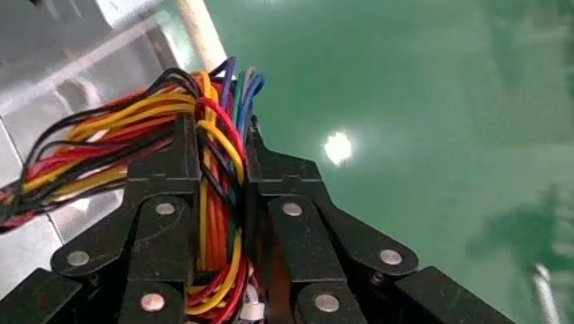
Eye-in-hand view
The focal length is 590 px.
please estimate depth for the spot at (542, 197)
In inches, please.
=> About 147.6 inches.
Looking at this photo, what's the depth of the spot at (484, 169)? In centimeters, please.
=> About 325.0 centimeters.
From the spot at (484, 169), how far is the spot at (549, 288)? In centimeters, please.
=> About 98.0 centimeters.
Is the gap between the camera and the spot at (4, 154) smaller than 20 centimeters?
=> No.
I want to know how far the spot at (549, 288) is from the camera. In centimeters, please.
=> About 374.9 centimeters.
